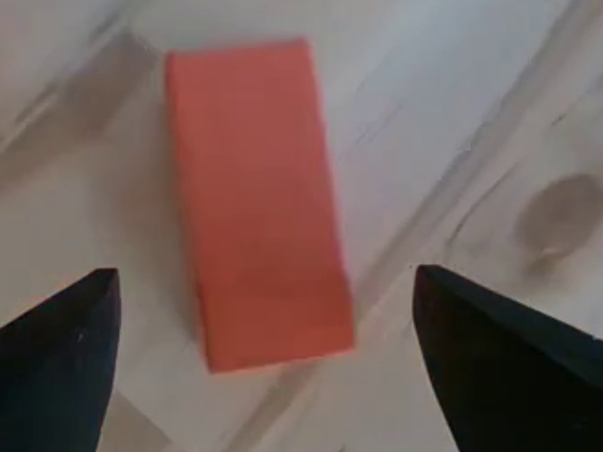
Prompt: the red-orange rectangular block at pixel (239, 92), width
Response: About 29 mm

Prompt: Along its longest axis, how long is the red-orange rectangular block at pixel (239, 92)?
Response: About 60 mm

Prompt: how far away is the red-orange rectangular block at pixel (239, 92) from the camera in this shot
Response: About 115 mm

